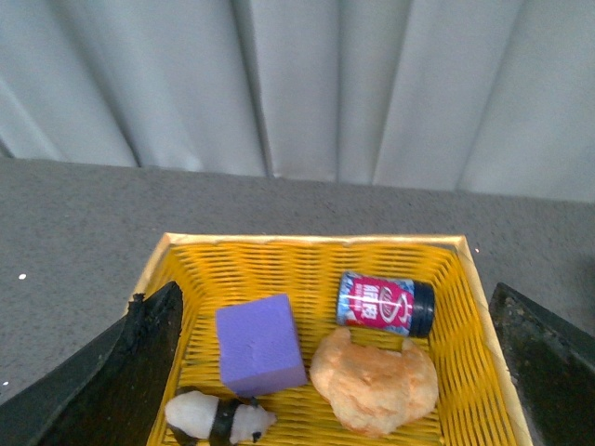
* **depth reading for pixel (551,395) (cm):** 7.8
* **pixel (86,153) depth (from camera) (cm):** 50.4
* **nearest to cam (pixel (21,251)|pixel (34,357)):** pixel (34,357)
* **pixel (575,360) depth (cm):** 7.2
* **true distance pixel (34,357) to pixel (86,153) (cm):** 27.7
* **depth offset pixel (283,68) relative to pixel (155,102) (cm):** -10.3
